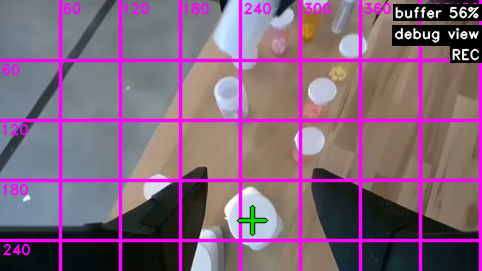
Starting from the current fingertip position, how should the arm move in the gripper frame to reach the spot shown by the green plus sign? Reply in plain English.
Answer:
0.3 centimeters to the left, 7.2 centimeters down and 6.1 centimeters forward in the gripper frame.
